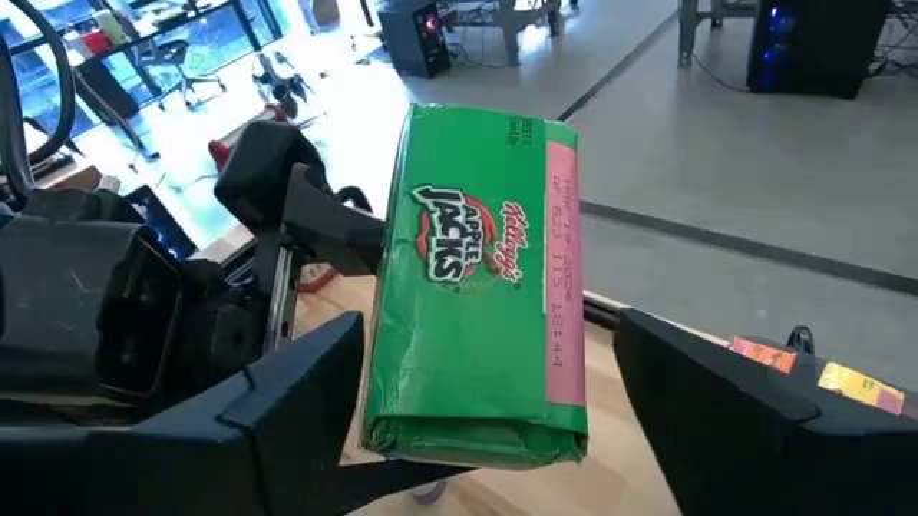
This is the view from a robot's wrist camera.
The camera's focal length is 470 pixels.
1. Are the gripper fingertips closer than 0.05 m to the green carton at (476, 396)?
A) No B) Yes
B) Yes
